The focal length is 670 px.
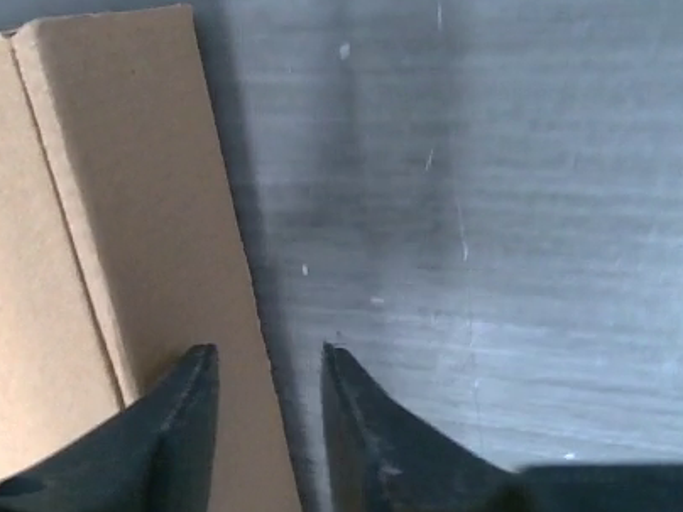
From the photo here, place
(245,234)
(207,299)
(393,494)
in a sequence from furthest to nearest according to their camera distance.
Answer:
(245,234)
(207,299)
(393,494)

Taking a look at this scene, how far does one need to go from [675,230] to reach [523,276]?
0.034 metres

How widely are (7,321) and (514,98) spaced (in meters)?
0.120

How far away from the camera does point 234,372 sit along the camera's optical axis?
17.3cm

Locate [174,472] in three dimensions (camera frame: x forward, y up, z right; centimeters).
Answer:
(8.6, -2.9, -2.2)

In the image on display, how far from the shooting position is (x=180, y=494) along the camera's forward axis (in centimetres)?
8.8

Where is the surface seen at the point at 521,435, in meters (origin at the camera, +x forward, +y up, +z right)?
(0.182, -0.048, 0.048)

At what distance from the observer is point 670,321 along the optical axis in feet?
0.529

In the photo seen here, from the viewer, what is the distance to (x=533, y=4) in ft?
0.476

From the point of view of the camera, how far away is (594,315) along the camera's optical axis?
0.165m

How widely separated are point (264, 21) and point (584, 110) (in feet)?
0.249

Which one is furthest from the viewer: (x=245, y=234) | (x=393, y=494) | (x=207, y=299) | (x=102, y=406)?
(x=245, y=234)

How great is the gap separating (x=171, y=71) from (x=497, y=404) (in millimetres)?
118

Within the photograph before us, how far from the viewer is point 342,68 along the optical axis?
0.525 feet

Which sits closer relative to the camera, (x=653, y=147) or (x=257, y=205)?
(x=653, y=147)

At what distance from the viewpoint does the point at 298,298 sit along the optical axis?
0.185 meters

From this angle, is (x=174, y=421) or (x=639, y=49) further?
(x=639, y=49)

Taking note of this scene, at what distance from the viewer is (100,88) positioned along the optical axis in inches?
4.84

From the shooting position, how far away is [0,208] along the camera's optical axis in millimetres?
122

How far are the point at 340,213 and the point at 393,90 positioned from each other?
3.4cm

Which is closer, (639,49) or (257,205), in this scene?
(639,49)

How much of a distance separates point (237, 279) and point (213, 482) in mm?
53

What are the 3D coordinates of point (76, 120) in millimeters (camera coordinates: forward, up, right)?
(116, 24, -48)
